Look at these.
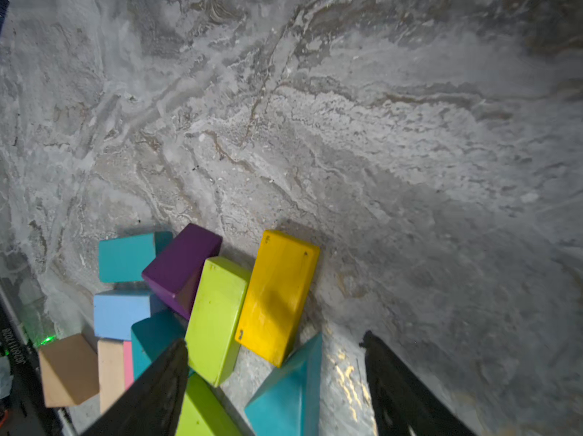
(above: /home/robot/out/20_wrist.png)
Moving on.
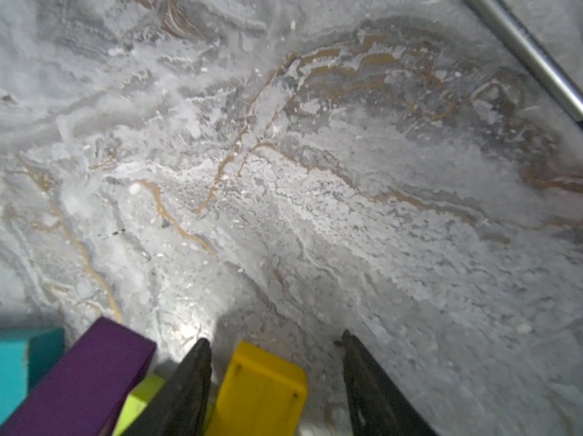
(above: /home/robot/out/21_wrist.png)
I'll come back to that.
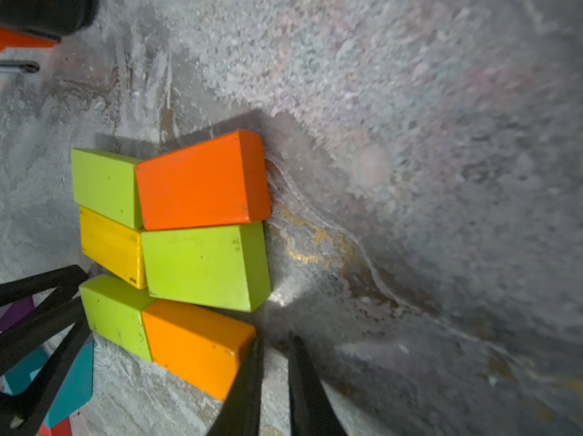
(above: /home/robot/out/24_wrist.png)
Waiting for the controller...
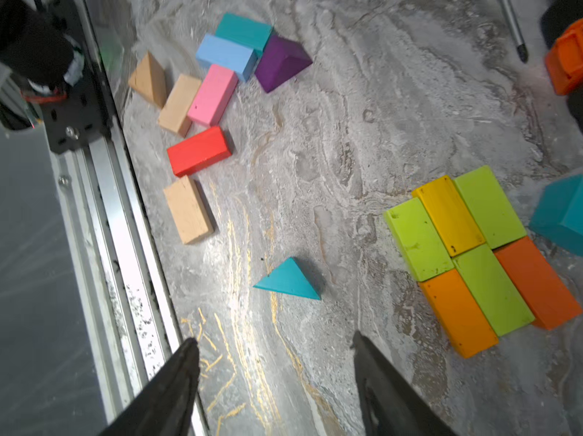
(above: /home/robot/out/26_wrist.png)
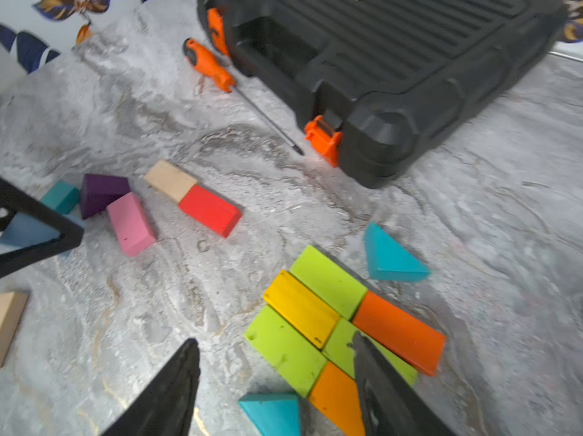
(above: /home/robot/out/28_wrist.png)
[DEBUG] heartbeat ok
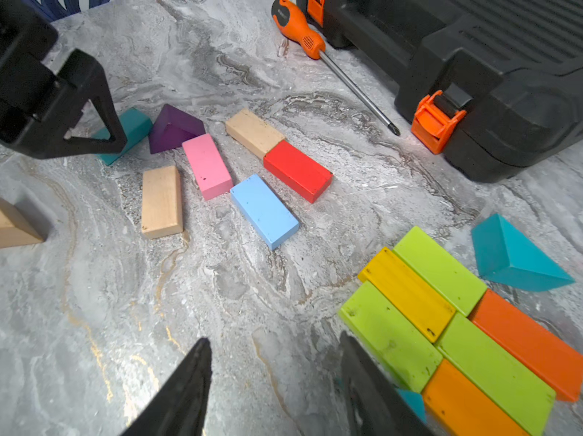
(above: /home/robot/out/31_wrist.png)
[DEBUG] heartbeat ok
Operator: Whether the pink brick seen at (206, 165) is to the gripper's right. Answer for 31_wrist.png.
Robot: No
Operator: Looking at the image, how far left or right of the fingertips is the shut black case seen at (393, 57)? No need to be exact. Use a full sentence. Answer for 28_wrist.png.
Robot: With respect to the gripper tips, the lateral displacement of the shut black case seen at (393, 57) is 11 cm right.
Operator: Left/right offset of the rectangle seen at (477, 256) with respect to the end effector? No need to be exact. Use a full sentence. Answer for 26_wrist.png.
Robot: In the left-right direction, the rectangle seen at (477, 256) is displaced from the claw by 16 cm right.
